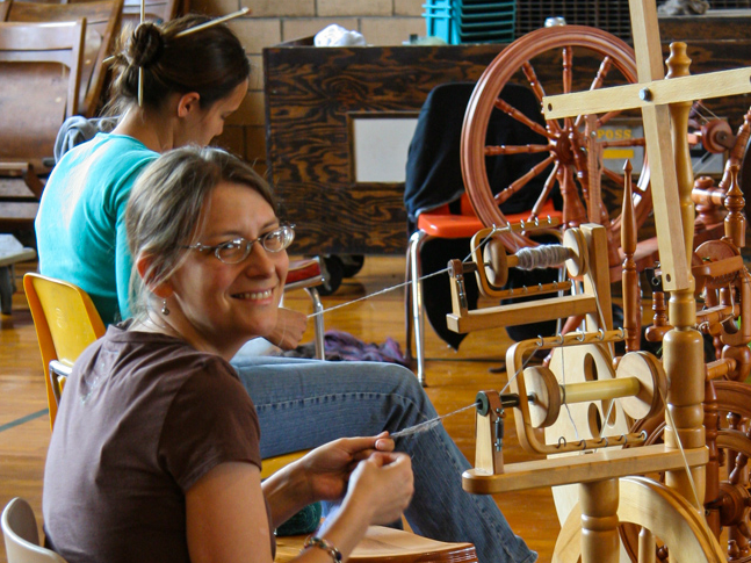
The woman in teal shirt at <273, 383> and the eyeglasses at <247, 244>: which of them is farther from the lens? the woman in teal shirt
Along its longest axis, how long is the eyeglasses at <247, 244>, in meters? 0.14 meters
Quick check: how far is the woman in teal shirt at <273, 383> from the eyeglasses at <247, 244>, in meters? 1.05 meters
